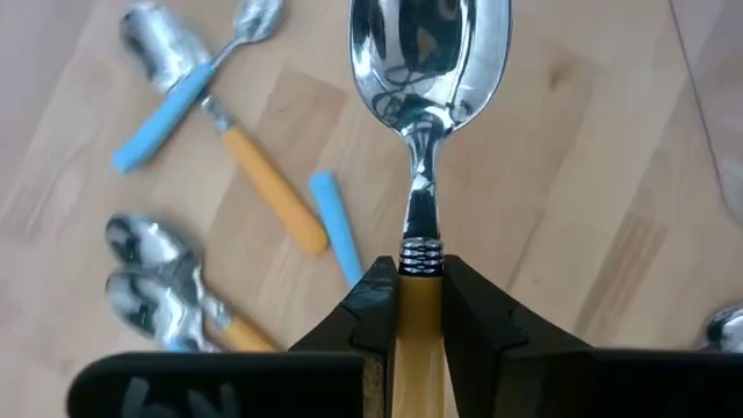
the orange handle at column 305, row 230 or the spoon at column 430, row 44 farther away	the orange handle
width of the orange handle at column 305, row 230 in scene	2 centimeters
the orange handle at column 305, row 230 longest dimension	10 centimeters
